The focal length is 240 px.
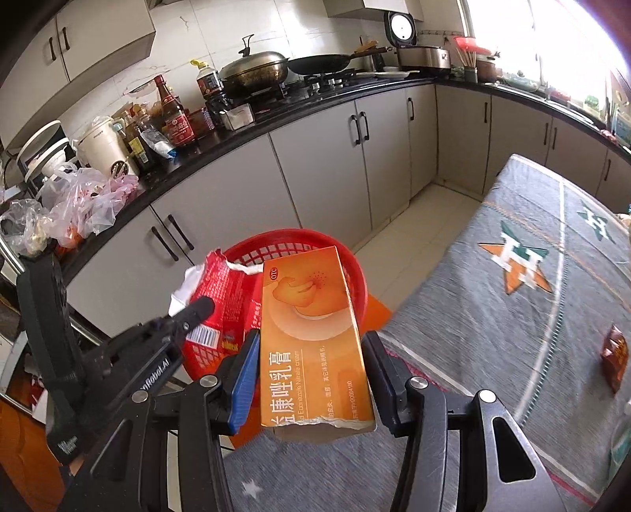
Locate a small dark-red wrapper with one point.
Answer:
(615, 350)

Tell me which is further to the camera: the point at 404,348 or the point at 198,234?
the point at 198,234

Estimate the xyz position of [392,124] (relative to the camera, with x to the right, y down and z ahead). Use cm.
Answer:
(37.8, -68.5, 92.2)

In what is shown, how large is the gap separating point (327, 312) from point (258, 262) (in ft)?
0.714

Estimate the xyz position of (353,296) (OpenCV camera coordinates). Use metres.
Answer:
(0.039, 0.022, 0.217)

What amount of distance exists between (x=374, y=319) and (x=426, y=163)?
132.8 cm

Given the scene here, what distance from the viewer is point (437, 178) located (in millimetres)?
1432

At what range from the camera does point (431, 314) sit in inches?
7.15

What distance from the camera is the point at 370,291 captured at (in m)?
1.064

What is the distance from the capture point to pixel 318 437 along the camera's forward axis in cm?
9.2

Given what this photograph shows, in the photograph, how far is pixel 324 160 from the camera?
805 mm

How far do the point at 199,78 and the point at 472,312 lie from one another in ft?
2.885

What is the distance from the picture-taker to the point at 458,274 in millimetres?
198

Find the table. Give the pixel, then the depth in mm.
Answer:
(492, 315), 165 mm

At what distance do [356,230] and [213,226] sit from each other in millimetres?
695

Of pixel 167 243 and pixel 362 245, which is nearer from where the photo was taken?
pixel 167 243

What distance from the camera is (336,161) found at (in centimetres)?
83.8

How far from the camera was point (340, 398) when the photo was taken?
0.281ft

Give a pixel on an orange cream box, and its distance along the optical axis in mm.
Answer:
(311,315), 117 mm

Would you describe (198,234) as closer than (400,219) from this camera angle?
Yes
